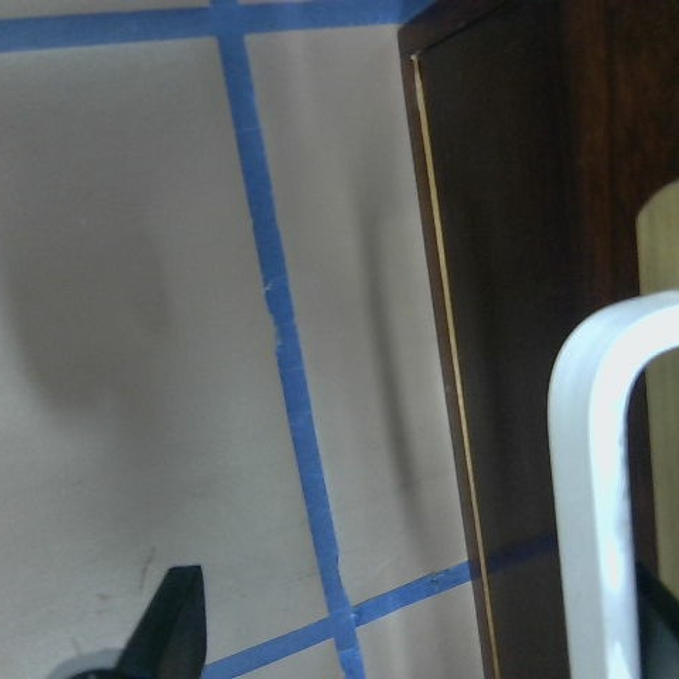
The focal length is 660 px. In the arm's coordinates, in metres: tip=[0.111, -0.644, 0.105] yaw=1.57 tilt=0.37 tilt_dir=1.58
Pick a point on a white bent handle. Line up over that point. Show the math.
White bent handle: pixel (601, 360)
Spot straight below the gripper: (284, 460)
Error right in the picture ~ 0.029 m
Error up in the picture ~ 0.055 m
Picture right, in the arm's axes = (cos(yaw), sin(yaw)) = (cos(1.57), sin(1.57)) = (0.001, 1.000)
Picture up, in the arm's axes = (-sin(yaw), cos(yaw)) = (-1.000, 0.001)
Move = error right * picture right + error up * picture up = 0.029 * (0.001, 1.000) + 0.055 * (-1.000, 0.001) = (-0.055, 0.029) m
Target = tip + move = (0.111, -0.644) + (-0.055, 0.029) = (0.056, -0.615) m
Distance to move = sqrt((-0.055)**2 + 0.029**2) = 0.062 m
Lined up already (within 0.02 m)? 0.062 >= 0.02, so no
